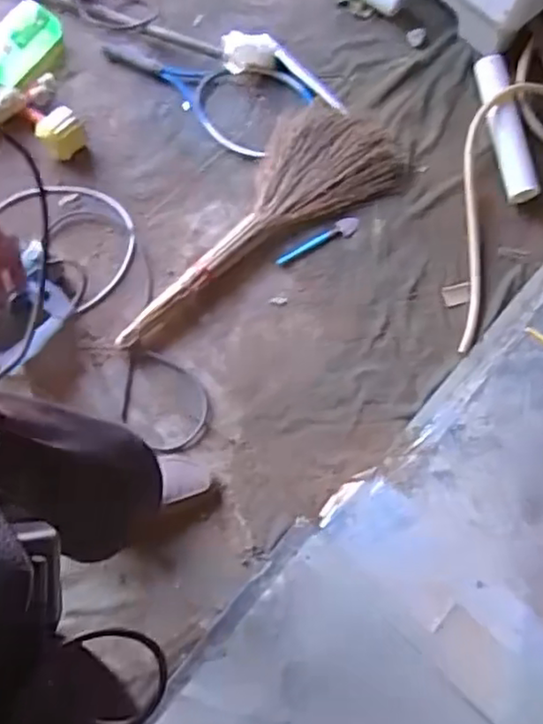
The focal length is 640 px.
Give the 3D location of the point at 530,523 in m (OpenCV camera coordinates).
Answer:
(0.467, 0.285, 1.154)

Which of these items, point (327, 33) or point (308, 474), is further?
point (327, 33)

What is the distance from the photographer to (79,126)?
1.332 metres

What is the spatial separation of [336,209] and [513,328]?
428mm

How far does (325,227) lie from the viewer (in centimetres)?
130.5

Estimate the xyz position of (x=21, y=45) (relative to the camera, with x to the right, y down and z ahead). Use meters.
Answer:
(-0.543, -0.695, 1.361)

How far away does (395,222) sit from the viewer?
1.314 metres

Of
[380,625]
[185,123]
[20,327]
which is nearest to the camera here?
[380,625]

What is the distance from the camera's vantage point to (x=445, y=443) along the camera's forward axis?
1191 millimetres

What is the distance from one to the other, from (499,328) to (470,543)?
0.413 meters

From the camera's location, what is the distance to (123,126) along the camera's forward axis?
1374 mm

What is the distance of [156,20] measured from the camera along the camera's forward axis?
1.434m

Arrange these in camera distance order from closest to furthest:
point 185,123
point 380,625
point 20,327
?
point 380,625, point 20,327, point 185,123

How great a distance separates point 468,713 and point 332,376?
23.56 inches

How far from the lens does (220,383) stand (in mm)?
1234

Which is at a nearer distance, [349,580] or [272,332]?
[349,580]

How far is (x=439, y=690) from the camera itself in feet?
3.437

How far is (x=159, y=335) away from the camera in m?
1.255

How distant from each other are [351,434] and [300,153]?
58.7cm

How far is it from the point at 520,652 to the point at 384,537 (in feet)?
0.926

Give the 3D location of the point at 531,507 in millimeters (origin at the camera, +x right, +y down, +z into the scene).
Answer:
(472, 259, 1160)

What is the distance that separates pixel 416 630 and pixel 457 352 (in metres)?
0.507

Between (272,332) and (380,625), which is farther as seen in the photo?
(272,332)
